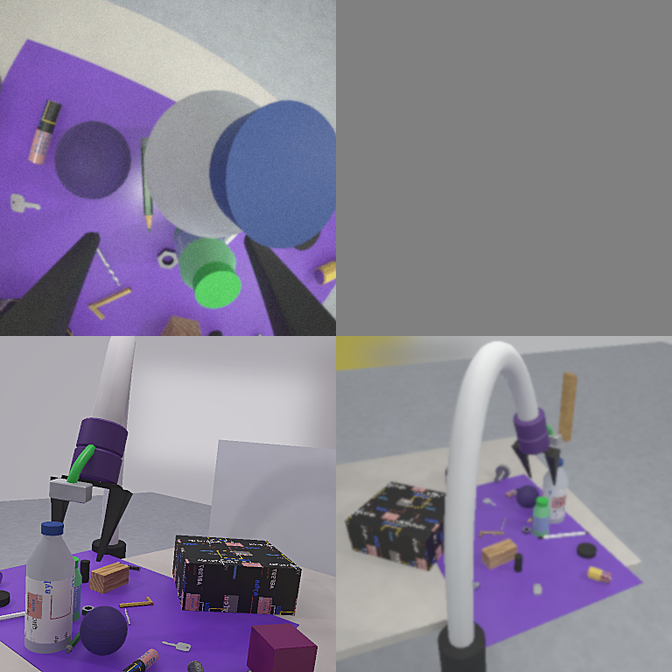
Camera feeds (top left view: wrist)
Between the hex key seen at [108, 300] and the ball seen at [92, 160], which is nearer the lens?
The ball

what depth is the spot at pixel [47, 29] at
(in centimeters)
Around 20.0 centimeters

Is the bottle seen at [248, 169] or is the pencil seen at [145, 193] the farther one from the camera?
The pencil

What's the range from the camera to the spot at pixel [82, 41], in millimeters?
Around 203 millimeters

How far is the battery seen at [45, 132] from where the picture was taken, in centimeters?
Around 19.0 centimeters

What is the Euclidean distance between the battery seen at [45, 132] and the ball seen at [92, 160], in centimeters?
Around 8.8 centimeters

